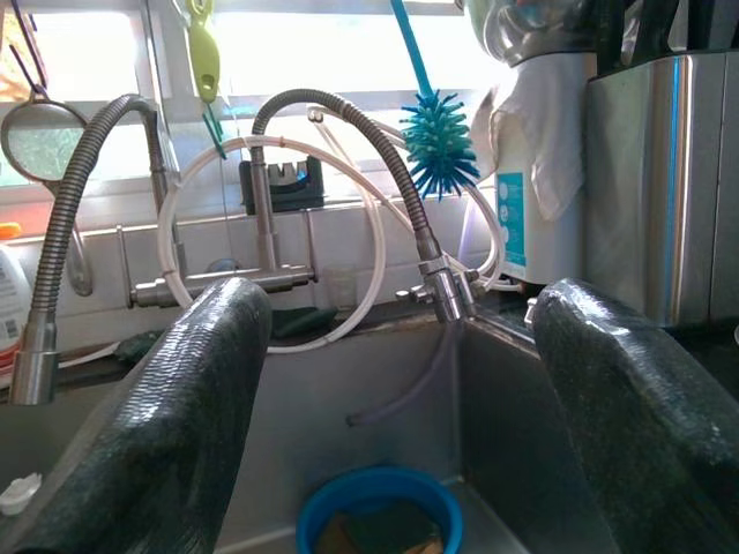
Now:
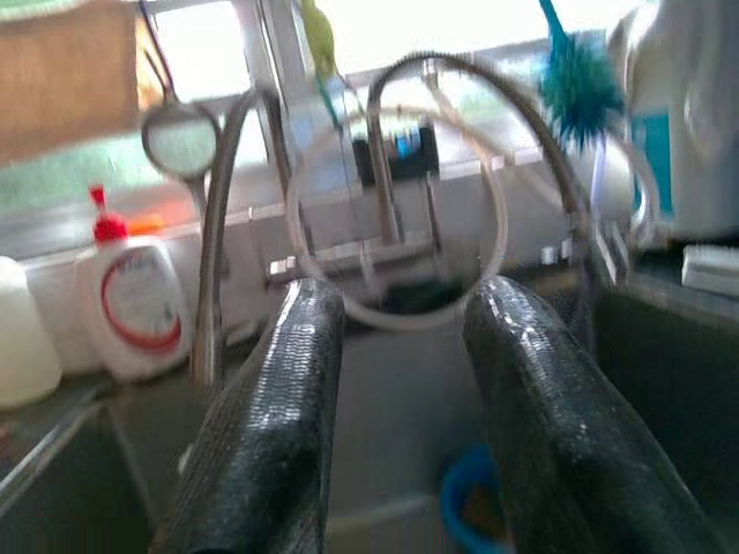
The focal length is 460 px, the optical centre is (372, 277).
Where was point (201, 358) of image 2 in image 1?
[24, 380]
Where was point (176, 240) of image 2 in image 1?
[32, 251]
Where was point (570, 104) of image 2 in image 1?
[428, 155]
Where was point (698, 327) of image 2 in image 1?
[532, 365]
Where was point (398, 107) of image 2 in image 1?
[282, 140]
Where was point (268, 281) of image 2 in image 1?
[133, 302]
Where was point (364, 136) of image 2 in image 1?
[248, 163]
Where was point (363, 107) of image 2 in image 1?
[246, 134]
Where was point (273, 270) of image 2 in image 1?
[139, 292]
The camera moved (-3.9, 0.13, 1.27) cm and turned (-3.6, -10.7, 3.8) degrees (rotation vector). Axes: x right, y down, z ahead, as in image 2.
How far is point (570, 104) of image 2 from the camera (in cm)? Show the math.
Same point in image 1: (428, 155)
Lens distortion: small
Corrected for the turn = (428, 155) rotated by (3.6, 10.7, -3.8) degrees = (510, 111)
Parallax in x = 510 - 570 = -60 px
Pixels from centre = 510 - 372 = 138 px
Depth = (focal length × move right - pixels from centre × move ahead) / parallax = (460 × (-3.9) - 138 × 1.27) / (-60) = (-1794 - 175.26) / (-60) = -1969.26 / (-60) = 32.8 cm
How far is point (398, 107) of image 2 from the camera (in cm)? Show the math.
Same point in image 1: (282, 140)
Lens distortion: small
Corrected for the turn = (282, 140) rotated by (3.6, 10.7, -3.8) degrees = (358, 115)
Parallax in x = 358 - 398 = -40 px
Pixels from centre = 358 - 372 = -14 px
Depth = (focal length × move right - pixels from centre × move ahead) / parallax = (460 × (-3.9) - (-14) × 1.27) / (-40) = (-1794 - (-17.78)) / (-40) = -1776.22 / (-40) = 44.4 cm
